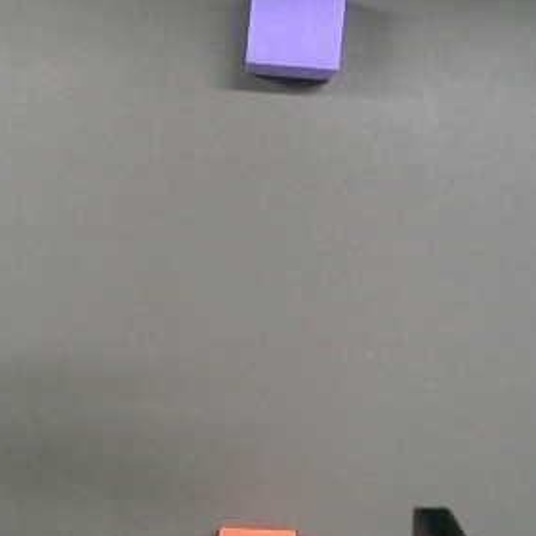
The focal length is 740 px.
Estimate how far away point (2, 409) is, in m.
0.586
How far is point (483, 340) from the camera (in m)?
0.562
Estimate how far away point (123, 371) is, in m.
0.577
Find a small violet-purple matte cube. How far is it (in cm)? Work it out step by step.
Location: (294, 41)
Edges: (251, 22), (342, 29)
Size in the image = sqrt((342 - 251)**2 + (29 - 22)**2) = 91 px
True size ~ 5.9 cm
Depth = focal length * true size / size in the image = 740 * 5.9 / 91 = 48.0 cm
